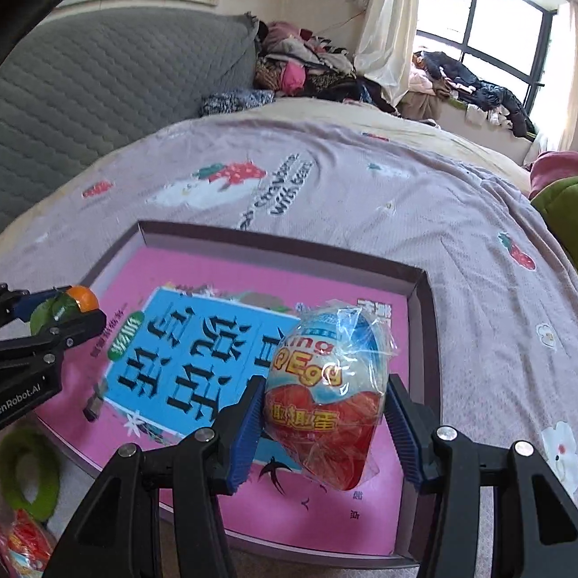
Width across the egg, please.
4.4 cm
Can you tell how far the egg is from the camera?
8.9 cm
